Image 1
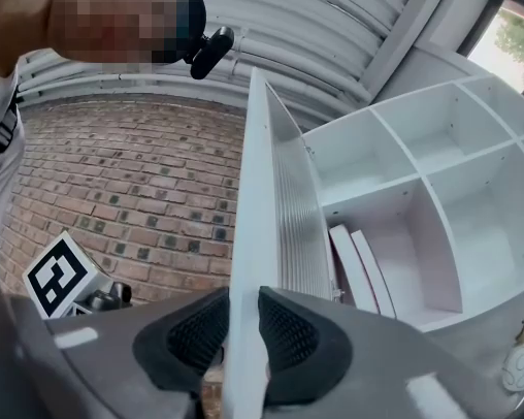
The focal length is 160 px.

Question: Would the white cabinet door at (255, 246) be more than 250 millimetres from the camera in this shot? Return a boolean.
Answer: false

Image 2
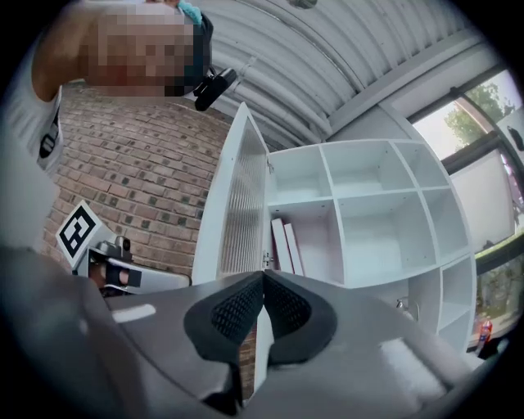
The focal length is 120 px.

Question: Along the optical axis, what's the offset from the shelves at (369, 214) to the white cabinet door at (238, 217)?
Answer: approximately -239 millimetres

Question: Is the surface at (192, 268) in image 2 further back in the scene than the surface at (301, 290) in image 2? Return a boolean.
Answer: true

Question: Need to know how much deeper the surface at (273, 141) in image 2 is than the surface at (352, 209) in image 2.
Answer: approximately 727 millimetres

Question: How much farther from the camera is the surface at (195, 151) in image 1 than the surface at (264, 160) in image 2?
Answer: 141 millimetres

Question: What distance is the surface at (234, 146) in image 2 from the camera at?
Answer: approximately 312 millimetres

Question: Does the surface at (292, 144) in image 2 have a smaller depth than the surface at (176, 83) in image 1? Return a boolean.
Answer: false

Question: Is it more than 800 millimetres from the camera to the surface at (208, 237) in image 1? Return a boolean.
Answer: false

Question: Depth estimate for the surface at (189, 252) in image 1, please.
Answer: approximately 481 millimetres

